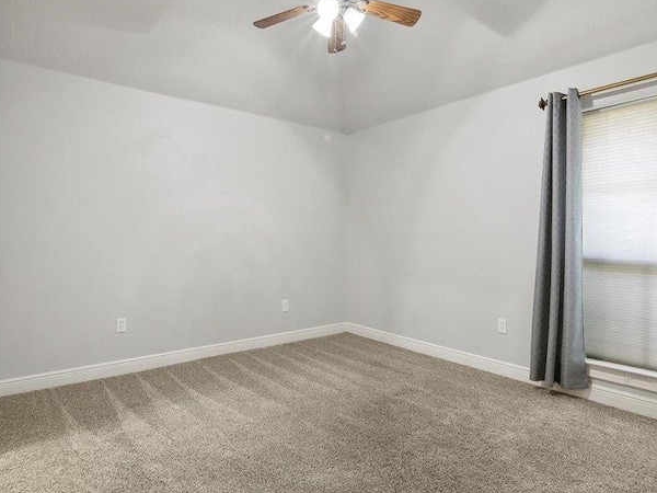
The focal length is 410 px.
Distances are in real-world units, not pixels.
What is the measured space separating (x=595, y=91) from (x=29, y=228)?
13.1 feet

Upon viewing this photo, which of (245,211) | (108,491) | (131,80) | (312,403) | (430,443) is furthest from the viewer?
(245,211)

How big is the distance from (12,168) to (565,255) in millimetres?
3863

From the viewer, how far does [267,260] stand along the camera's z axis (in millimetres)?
4197

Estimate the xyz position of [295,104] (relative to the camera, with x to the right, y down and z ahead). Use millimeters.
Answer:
(-337, -1430, 4146)

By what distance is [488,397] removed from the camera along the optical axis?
2868 mm

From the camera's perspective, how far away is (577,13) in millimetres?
2568

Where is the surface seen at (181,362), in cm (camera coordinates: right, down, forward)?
(-130, 102, 359)

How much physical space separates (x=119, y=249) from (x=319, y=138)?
7.84 ft

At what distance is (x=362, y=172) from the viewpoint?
15.2ft

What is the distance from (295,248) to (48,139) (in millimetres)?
2347

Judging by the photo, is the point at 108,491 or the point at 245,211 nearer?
the point at 108,491

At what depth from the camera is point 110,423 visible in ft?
7.99

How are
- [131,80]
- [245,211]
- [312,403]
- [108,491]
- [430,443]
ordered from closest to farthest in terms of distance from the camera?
[108,491] → [430,443] → [312,403] → [131,80] → [245,211]

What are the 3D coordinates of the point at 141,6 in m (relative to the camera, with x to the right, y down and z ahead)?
(-1.26, -1.62, 2.77)

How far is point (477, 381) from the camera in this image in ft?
10.4

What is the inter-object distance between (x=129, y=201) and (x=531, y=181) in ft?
10.5

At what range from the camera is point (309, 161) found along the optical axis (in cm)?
453

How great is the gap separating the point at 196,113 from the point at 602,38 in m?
3.13

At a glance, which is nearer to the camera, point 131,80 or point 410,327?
point 131,80

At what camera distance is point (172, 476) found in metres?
1.89

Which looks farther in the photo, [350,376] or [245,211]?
[245,211]

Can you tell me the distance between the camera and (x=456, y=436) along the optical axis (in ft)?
7.47
